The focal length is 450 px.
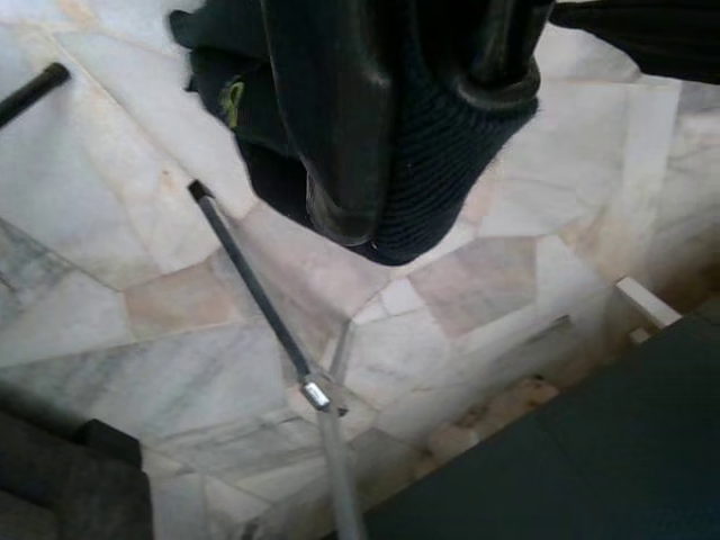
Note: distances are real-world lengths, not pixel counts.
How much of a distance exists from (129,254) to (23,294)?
18.3 cm

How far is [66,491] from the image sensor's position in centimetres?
75.7

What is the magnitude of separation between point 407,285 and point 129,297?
529 mm

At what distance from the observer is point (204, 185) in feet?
2.33

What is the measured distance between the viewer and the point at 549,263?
103.7cm

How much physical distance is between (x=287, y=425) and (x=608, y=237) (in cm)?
87.7

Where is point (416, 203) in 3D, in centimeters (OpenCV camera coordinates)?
(0.9, -1.2, 7.2)

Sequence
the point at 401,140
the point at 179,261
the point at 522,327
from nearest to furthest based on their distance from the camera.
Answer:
1. the point at 401,140
2. the point at 179,261
3. the point at 522,327

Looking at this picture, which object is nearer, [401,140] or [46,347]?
[401,140]

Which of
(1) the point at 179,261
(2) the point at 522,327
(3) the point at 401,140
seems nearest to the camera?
(3) the point at 401,140

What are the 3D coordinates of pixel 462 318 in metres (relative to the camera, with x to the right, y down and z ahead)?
(0.238, 0.093, 1.062)

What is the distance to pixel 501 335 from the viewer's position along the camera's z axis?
44.74 inches

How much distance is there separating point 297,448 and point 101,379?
20.03 inches

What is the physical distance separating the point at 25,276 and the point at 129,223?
190 millimetres

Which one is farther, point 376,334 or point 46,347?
point 376,334

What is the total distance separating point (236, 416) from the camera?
1029mm

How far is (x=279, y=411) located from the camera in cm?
106.1

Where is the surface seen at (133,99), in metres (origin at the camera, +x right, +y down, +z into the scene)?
(-0.314, -0.248, 0.619)

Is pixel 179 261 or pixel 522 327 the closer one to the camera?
pixel 179 261

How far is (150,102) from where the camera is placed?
0.63 meters

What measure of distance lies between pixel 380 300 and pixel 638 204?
0.62 m

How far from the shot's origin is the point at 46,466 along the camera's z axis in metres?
0.76

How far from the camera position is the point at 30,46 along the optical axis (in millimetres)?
557
